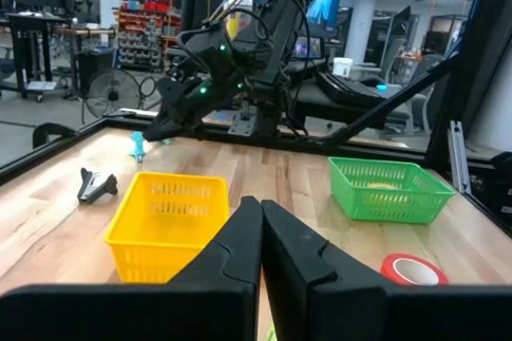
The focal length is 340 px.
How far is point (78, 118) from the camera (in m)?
3.069
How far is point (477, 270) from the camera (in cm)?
41.1
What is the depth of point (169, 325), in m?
0.036
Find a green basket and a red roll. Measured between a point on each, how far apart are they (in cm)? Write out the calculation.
Green basket: pixel (408, 203), depth: about 49.1 cm
Red roll: pixel (408, 268), depth: about 37.1 cm
Difference across the image: about 8.3 cm
Depth difference = 49.1 - 37.1 = 12.0 cm
Straight-line distance = sqrt(difference across the image^2 + depth difference^2) = sqrt(8.3^2 + 12.0^2) = 14.6 cm
